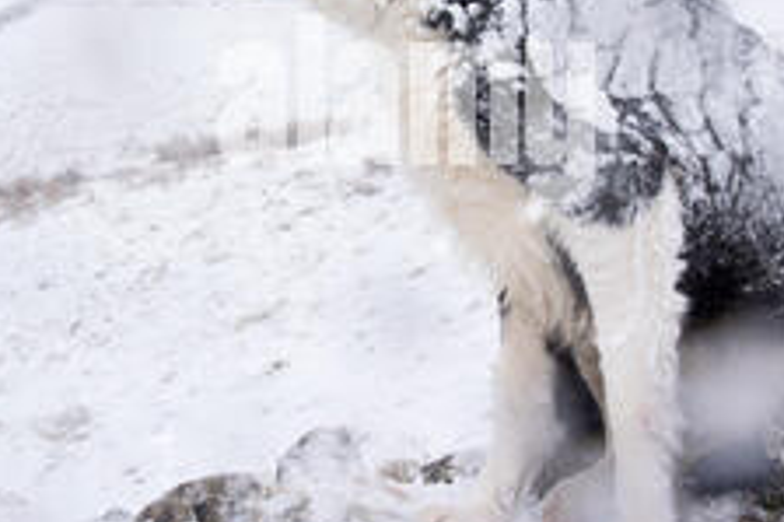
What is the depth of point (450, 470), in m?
3.64
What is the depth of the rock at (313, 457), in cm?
321.2
